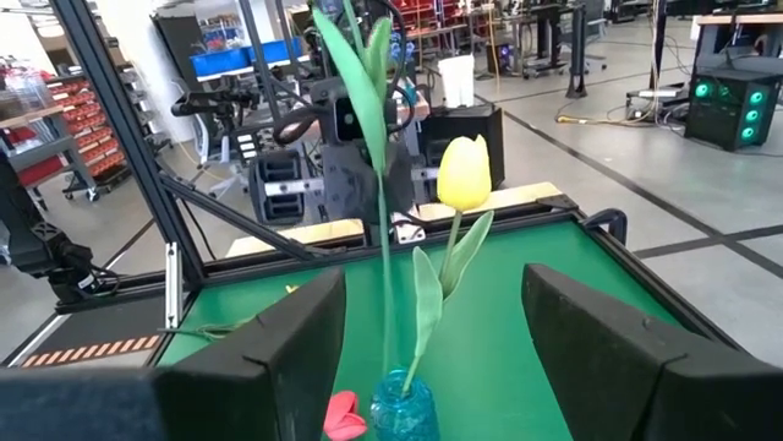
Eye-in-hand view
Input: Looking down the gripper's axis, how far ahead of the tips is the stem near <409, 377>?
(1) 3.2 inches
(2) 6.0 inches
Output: 2
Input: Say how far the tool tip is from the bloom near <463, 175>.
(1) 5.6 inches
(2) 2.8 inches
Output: 1
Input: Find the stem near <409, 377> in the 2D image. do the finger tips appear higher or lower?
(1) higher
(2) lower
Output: 1
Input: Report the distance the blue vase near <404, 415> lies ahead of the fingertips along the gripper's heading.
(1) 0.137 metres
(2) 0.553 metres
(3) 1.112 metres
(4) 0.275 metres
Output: 1
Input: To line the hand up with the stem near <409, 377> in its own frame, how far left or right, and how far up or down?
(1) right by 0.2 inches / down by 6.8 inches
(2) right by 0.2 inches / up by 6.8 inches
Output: 1
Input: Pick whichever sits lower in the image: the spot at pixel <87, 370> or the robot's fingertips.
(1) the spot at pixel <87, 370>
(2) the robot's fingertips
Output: 1
